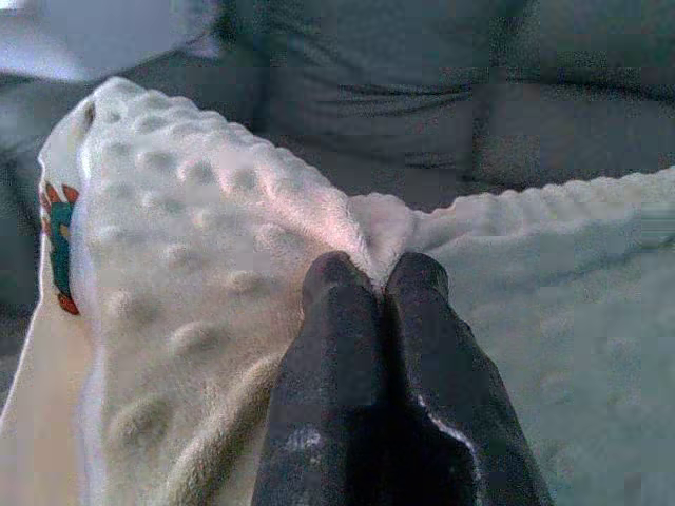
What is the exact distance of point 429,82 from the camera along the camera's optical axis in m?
0.914

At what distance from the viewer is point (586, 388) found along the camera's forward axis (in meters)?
0.103

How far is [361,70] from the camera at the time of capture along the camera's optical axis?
917mm

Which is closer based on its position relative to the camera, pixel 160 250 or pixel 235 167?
pixel 160 250

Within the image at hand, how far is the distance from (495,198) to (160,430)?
0.115 metres

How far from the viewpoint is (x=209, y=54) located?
867mm

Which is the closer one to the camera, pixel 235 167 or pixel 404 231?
pixel 404 231

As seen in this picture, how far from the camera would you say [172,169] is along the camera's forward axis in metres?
0.129

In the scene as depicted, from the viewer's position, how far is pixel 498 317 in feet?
0.370

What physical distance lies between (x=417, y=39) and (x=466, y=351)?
37.40 inches

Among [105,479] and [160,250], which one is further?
[160,250]

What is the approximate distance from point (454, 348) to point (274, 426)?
28 millimetres

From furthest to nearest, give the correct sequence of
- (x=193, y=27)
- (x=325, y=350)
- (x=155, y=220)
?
(x=193, y=27), (x=155, y=220), (x=325, y=350)

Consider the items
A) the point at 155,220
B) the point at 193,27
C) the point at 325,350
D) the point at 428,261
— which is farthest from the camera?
the point at 193,27

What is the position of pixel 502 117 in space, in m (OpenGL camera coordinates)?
(0.342, 0.290, -0.928)

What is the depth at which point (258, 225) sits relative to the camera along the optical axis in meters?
0.115

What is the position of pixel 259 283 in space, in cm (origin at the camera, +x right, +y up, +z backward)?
(-2.0, -0.7, -10.2)

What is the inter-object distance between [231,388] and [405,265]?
0.042 m

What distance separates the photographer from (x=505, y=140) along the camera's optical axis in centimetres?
93.0

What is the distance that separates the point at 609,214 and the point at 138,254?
5.41 inches

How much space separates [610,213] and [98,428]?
14.7 cm

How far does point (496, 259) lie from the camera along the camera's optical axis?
117 millimetres

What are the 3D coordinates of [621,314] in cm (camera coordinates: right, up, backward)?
(7.7, -1.7, -12.0)
